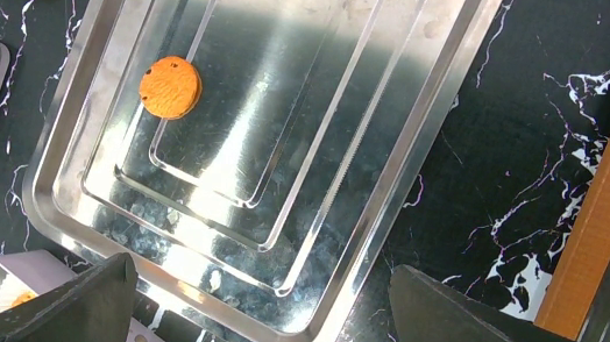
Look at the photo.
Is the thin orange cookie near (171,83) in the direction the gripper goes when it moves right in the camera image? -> no
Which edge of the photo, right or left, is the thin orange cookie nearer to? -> left
